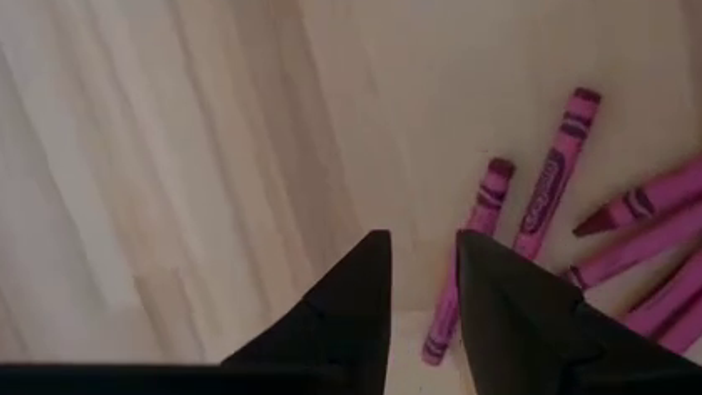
depth of the spot at pixel (320, 273) (millimeters)	212
distance between the spot at pixel (547, 49) and the spot at pixel (0, 266) (millimeters)	276
the spot at pixel (0, 266) compared to the spot at pixel (39, 116), nearer	spot at pixel (39, 116)
point-to-point distance the spot at pixel (39, 116)–the spot at pixel (298, 230) (millimeters)	131
depth reading for the spot at pixel (614, 117) (millimeters)	156
the spot at pixel (370, 335) z distance from camera (millimeters)	67
